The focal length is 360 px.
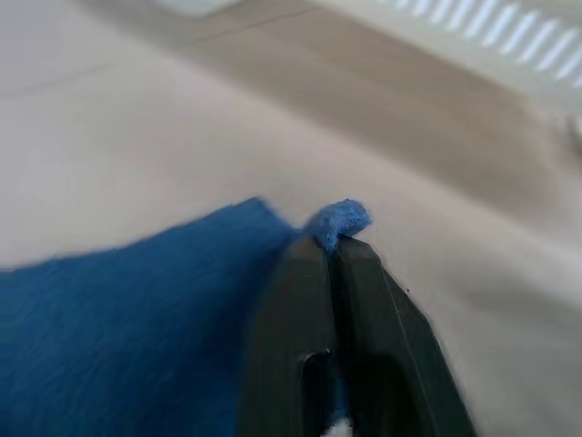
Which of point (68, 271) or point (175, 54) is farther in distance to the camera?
point (175, 54)

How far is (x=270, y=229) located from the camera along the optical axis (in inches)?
4.99

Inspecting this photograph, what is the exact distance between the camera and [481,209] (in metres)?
0.21

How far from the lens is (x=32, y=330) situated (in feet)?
0.29

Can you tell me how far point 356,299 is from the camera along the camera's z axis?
0.214 feet

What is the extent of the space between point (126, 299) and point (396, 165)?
16.9 centimetres

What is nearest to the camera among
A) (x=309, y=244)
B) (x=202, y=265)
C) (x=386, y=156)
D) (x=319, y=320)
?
(x=319, y=320)

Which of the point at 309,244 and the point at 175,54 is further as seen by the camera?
the point at 175,54

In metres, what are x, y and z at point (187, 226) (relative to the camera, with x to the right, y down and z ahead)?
(-0.036, 0.002, 0.122)

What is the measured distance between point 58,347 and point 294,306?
0.215 ft

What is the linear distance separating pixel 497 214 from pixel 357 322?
185mm

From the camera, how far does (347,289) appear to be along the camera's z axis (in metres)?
0.07

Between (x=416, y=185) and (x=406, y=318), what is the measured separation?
6.19 inches

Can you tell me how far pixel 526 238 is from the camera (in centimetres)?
20.1

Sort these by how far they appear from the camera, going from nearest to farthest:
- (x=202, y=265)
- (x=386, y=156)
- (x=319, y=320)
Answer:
(x=319, y=320), (x=202, y=265), (x=386, y=156)

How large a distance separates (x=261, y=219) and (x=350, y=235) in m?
0.05

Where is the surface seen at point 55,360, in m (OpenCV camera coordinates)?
(-0.058, 0.034, 0.085)

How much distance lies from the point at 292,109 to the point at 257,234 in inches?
4.95

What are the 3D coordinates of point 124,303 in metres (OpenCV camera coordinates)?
(-0.047, 0.023, 0.097)

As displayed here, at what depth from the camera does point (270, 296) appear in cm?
6.7

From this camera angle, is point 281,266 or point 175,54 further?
point 175,54

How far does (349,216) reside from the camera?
0.314 feet

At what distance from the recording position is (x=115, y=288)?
9.9 centimetres
